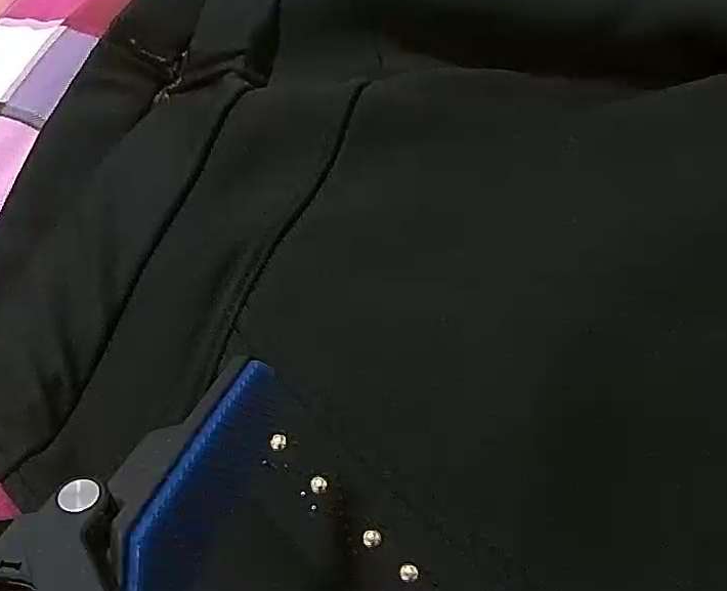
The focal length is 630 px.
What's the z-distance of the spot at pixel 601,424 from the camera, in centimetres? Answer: 14.8 centimetres
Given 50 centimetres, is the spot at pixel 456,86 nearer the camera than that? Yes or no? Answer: Yes
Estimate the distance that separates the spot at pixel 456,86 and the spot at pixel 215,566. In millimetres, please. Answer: 171 millimetres
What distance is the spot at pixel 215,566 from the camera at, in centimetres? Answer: 14.8 centimetres
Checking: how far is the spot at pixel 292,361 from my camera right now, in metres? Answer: 0.171 metres
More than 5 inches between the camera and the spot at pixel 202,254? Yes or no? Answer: Yes
